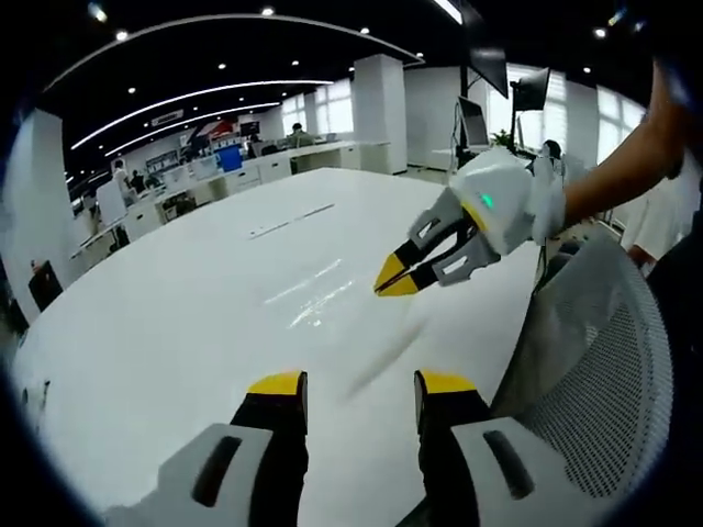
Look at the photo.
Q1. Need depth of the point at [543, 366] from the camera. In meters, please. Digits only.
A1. 0.180

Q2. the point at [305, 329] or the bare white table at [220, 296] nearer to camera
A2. point at [305, 329]

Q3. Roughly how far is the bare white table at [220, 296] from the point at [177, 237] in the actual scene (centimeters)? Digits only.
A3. 49.3

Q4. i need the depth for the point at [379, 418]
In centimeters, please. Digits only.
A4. 19.0

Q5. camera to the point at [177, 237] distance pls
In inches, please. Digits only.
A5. 24.7

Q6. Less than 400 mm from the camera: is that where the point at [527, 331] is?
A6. Yes

